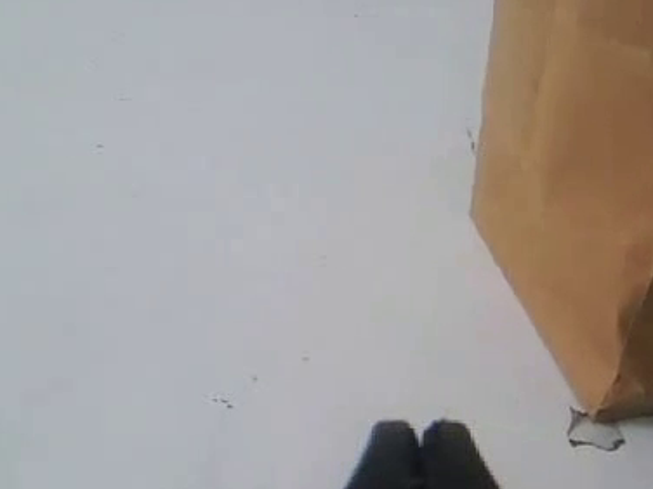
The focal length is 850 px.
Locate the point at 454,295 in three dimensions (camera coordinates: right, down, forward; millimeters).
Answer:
(55, 22, 366)

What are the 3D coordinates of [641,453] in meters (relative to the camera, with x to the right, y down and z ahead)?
(0.111, 0.074, 0.292)

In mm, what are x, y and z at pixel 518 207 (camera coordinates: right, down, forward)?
(78, -15, 343)

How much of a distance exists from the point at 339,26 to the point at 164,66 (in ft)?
0.44

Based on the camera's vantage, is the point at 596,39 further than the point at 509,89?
No

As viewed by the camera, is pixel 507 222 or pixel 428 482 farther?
pixel 507 222

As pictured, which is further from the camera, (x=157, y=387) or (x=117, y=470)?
(x=157, y=387)

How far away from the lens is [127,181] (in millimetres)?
454

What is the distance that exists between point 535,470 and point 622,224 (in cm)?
8.9

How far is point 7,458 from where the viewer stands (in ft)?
1.00

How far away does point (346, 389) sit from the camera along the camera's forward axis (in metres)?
0.32

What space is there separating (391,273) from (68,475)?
0.16m

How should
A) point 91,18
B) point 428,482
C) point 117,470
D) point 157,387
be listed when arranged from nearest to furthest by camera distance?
1. point 428,482
2. point 117,470
3. point 157,387
4. point 91,18

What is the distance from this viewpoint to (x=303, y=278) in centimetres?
38.0

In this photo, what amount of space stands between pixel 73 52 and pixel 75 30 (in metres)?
0.04

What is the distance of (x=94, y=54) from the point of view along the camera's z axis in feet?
1.94

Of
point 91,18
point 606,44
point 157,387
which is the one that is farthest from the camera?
point 91,18

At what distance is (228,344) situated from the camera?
13.65 inches

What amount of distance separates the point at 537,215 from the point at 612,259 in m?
0.05

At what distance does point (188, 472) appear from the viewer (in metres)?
0.29

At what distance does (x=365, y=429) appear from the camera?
307 mm

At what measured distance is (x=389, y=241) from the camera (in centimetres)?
40.2

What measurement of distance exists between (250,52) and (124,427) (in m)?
0.34
